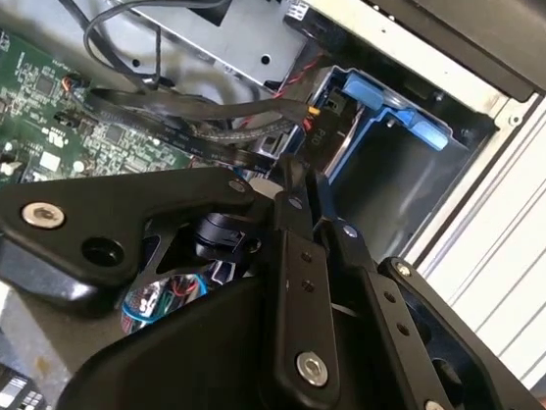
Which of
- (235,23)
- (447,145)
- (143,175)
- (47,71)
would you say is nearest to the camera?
(143,175)

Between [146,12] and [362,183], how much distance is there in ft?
0.54

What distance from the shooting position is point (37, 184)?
77 mm

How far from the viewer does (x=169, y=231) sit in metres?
0.10

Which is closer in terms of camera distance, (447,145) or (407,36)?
(407,36)

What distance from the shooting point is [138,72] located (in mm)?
297

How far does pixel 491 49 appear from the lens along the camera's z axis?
0.13m

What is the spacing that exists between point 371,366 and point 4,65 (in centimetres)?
33.3

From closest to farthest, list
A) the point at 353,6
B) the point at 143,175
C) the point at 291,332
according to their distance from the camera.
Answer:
the point at 291,332 → the point at 143,175 → the point at 353,6

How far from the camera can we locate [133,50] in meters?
0.29

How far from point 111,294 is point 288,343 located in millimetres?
32

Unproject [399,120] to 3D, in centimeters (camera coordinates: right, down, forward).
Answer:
(6.0, -4.0, 18.2)

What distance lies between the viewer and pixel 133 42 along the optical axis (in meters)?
0.29

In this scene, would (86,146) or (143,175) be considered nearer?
(143,175)

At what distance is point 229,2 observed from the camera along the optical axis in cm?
19.6

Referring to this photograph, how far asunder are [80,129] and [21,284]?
26.7cm

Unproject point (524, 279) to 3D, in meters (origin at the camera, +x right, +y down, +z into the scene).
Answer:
(0.232, 0.068, 0.348)

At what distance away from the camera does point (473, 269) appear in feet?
1.14

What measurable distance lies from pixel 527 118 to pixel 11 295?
6.58 inches

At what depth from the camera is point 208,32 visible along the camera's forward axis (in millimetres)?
203

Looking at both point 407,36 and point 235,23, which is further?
point 235,23

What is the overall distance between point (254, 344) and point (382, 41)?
113 mm

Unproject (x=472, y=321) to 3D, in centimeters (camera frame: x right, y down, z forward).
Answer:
(19.1, 11.1, 36.4)
